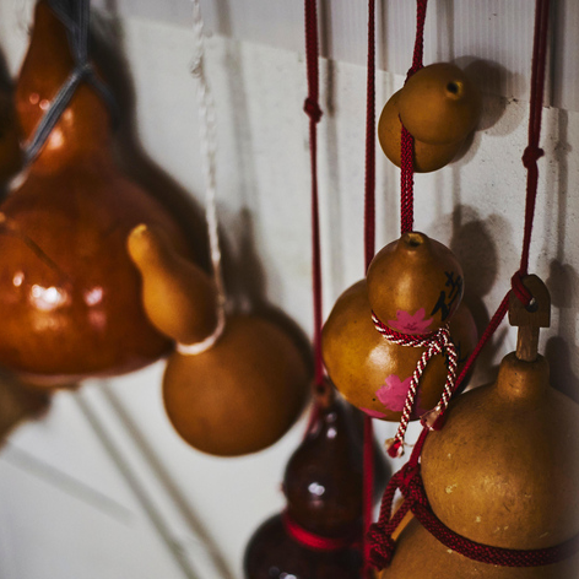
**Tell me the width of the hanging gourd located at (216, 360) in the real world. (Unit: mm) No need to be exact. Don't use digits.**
seventy-seven millimetres

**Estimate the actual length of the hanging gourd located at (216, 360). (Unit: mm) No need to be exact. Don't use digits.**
one hundred fifty-three millimetres

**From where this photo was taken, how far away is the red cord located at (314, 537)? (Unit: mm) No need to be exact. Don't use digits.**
six hundred fifty-six millimetres

